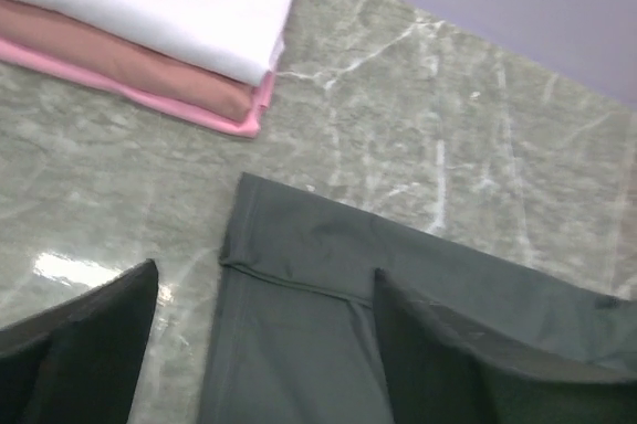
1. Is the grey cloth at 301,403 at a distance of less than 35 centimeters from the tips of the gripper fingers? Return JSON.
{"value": true}
